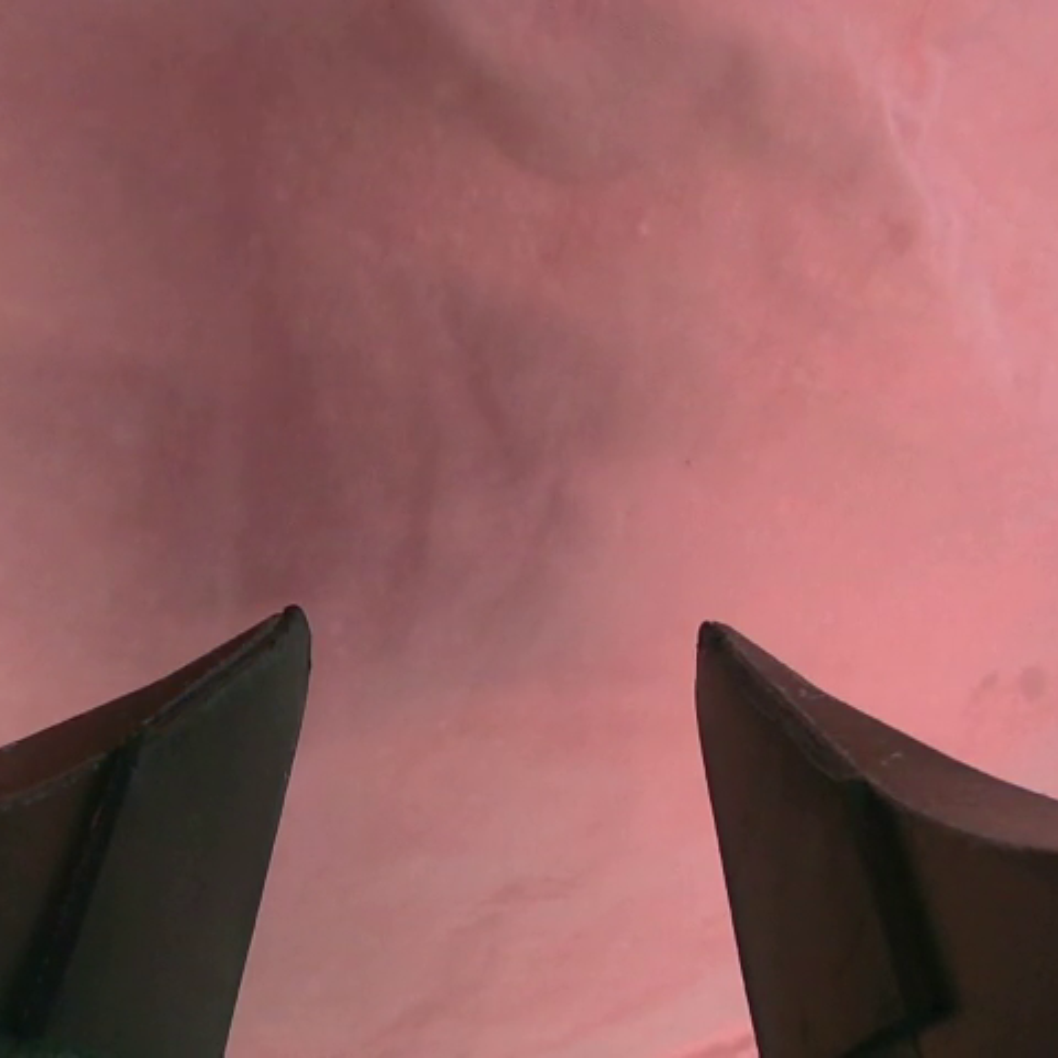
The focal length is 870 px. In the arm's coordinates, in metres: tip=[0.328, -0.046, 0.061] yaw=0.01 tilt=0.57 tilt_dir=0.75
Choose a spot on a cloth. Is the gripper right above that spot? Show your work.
Cloth: pixel (525, 336)
Spot straight below the gripper: (406, 507)
Gap right in the image ≈ 0.027 m
Gap up in the image ≈ 0.037 m
Image right, in the arm's axes = (cos(yaw), sin(yaw)) = (cos(0.01), sin(0.01)) = (1.000, 0.010)
Image up, in the arm's axes = (-sin(yaw), cos(yaw)) = (-0.010, 1.000)
Move = gap right · image right + gap up · image up = 0.027 · (1.000, 0.010) + 0.037 · (-0.010, 1.000) = (0.027, 0.037) m
Target = tip + move = (0.328, -0.046) + (0.027, 0.037) = (0.355, -0.009) m
Distance to move = √(0.027² + 0.037²) = 0.046 m
Lined up (within 0.02 m)? 0.046 ≥ 0.02, so no
